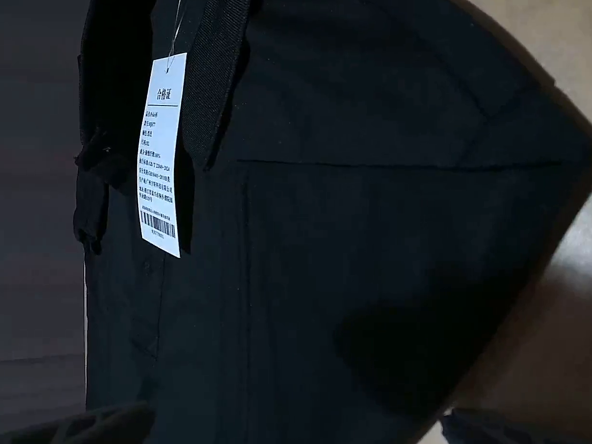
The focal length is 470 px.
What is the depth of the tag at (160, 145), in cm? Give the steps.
Real size ≈ 10.6 cm
Edges: (157, 246), (163, 58)
Size in pixels = √((163 − 157)² + (246 − 58)²) = 188 px
Distance from the camera = focal length × real size / size in pixels = 470 × 10.6 / 188 = 26.5 cm
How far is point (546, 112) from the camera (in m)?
0.088
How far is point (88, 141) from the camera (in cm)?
28.6
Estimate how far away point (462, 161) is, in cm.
10.5
